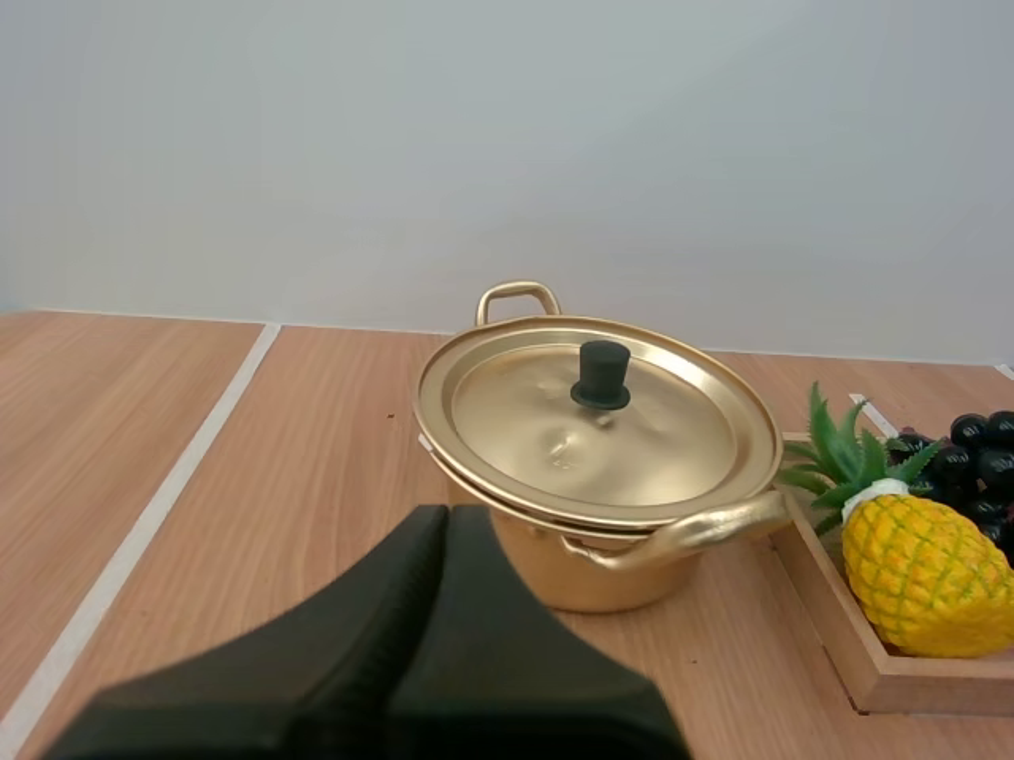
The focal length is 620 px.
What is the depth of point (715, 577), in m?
0.301
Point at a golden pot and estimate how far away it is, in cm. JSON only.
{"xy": [602, 475], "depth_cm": 24.7}
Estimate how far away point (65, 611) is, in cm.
25.3
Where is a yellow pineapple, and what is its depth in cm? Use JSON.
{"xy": [919, 554], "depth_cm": 23.9}
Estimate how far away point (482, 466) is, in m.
0.248
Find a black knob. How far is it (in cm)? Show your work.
Pixel: (601, 374)
Edge pixels: (600, 341), (600, 414)
Size in pixels = 414 − 341 = 73 px
Actual size ≈ 3.3 cm
Distance = focal length × actual size / size in pixels = 620 × 3.3 / 73 = 28.0 cm
